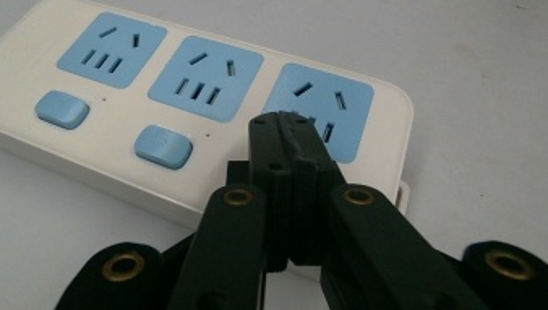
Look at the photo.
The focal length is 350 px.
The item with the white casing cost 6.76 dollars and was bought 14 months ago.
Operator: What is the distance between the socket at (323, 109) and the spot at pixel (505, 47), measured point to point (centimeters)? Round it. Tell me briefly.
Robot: About 12 cm.
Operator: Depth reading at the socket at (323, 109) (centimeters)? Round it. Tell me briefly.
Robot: 12 cm, roughly.
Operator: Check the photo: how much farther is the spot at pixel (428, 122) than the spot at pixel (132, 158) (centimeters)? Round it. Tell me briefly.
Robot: 4 cm farther.
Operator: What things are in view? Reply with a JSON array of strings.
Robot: ["power strip", "black gripper", "pale grey surface"]
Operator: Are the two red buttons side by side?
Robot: Yes, but they're blue, not red.
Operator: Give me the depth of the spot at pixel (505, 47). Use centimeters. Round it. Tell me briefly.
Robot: It's about 18 cm away.
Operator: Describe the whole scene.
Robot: A white power strip with three blue outlet panels and two blue buttons lies at an angle on a plain, pale grey surface. A black gripper with brass-coloured rings at its joints reaches in from the bottom, its closed tips in front of the rightmost outlet.
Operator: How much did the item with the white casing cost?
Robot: 6.76 dollars
